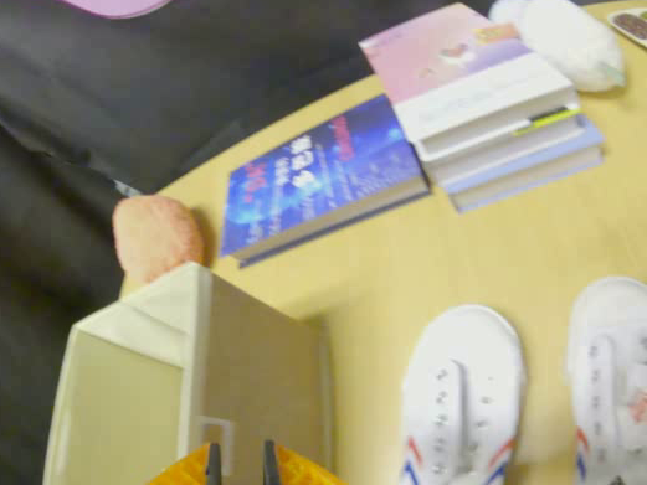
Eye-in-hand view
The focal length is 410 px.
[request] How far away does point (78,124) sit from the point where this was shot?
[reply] 71.8 cm
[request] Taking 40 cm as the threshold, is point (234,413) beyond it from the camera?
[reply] No
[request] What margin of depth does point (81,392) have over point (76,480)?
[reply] 5.7 cm
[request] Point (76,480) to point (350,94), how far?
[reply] 67.0 cm
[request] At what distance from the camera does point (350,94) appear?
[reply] 60.0 cm
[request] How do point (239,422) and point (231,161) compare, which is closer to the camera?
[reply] Point (239,422)
